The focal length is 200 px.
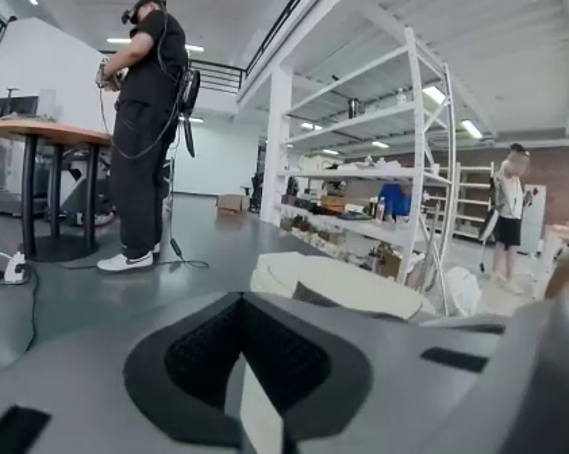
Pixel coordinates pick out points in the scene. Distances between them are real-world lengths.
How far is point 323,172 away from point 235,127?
15.570 ft

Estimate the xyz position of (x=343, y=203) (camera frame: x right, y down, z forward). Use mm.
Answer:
(704, -265, 2423)

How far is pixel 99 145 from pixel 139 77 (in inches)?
21.91

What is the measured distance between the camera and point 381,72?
1.38 metres

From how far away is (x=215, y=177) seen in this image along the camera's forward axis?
5.63 m

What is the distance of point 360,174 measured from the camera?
5.207ft

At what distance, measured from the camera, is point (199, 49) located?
4838mm

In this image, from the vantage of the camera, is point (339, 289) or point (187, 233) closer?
point (339, 289)

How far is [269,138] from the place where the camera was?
9.276 feet

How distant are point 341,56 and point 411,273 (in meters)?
3.07

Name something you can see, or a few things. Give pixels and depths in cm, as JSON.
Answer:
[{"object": "bin", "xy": [337, 283], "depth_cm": 33.1}]

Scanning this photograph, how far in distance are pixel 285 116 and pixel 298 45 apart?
39.37 inches

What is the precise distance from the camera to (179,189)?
523.5 centimetres

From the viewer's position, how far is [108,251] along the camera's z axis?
3.501 feet

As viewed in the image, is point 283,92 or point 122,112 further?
point 283,92

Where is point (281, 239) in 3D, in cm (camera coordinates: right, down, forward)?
(-2.6, 13.8, 221.2)

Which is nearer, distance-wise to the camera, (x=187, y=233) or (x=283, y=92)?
(x=187, y=233)

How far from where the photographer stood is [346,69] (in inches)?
112.37
